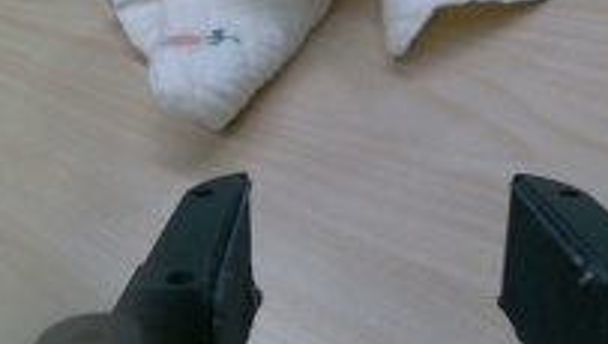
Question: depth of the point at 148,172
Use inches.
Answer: 8.5 in

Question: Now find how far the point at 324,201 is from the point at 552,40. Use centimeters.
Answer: 10.4 cm

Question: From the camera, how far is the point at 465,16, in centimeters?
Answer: 24.6 cm

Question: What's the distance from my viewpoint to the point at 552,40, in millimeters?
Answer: 227 mm

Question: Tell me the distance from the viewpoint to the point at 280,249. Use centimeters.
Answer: 18.3 cm

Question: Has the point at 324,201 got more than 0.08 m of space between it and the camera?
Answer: yes

